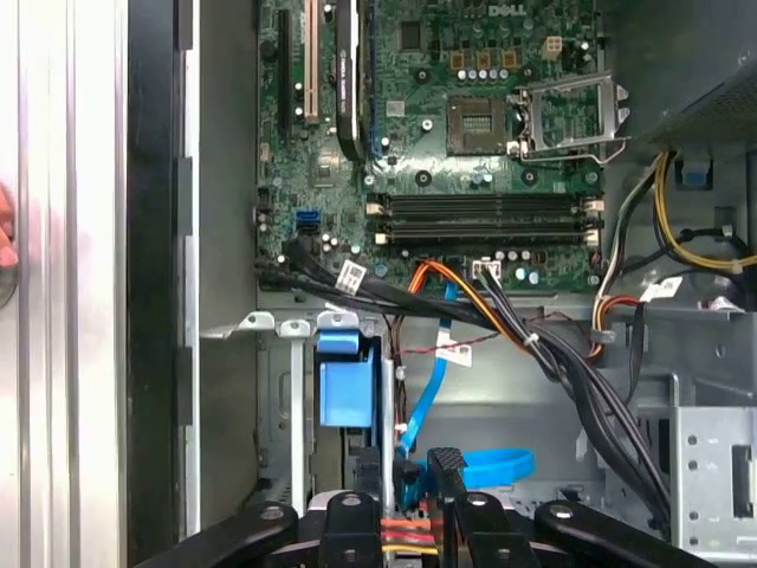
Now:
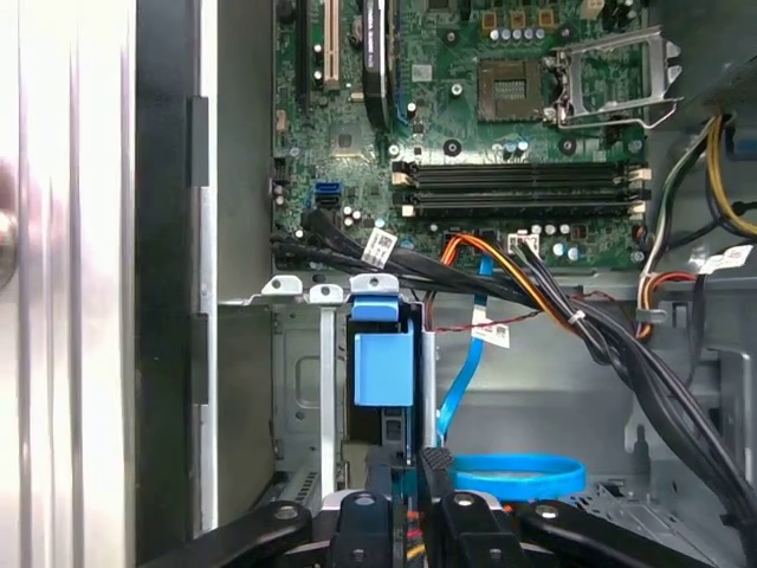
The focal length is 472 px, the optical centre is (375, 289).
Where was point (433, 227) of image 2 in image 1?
[404, 253]
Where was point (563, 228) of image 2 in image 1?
[524, 255]
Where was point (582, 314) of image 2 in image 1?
[536, 336]
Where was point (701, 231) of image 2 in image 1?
[652, 256]
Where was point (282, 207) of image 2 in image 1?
[265, 233]
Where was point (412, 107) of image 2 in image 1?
[385, 141]
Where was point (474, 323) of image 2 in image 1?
[439, 345]
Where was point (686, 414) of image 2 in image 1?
[622, 429]
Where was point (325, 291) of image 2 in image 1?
[295, 326]
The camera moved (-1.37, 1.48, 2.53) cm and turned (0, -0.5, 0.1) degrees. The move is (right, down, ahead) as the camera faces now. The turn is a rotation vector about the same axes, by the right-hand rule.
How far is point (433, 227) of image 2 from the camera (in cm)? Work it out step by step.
Same point in image 1: (404, 253)
Lens distortion: small
Without the rotation = (404, 253) rotated by (0, 0.5, -0.1) degrees = (408, 253)
Shift in y = 253 − 227 = 26 px
Pixels from centre = 253 − 289 = -36 px
Depth = (focal length × move down − pixels from centre × move ahead) / shift = (472 × 1.48 − (-36) × 2.53) / 26 = (698.56 − (-91.08)) / 26 = 789.64 / 26 = 30.4 cm
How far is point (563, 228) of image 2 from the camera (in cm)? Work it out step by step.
Same point in image 1: (524, 255)
Lens distortion: small
Without the rotation = (524, 255) rotated by (0, 0.5, -0.1) degrees = (528, 255)
Shift in x = 528 − 563 = -35 px
Pixels from centre = 528 − 375 = 153 px
Depth = (focal length × move right − pixels from centre × move ahead) / shift = (472 × (-1.37) − 153 × 2.53) / (-35) = (-646.64 − 387.09) / (-35) = -1033.73 / (-35) = 29.5 cm
